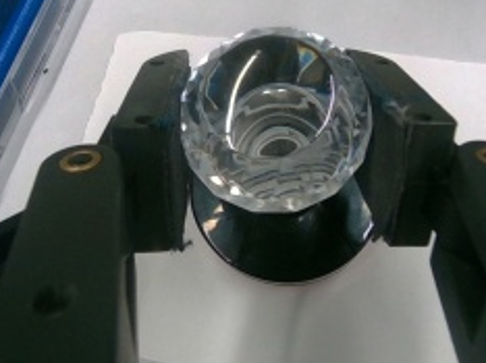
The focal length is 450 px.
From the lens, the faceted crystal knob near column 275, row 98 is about 0.099m away.
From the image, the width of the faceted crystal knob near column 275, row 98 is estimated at 0.038m.
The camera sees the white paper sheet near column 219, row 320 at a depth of 0.125m.
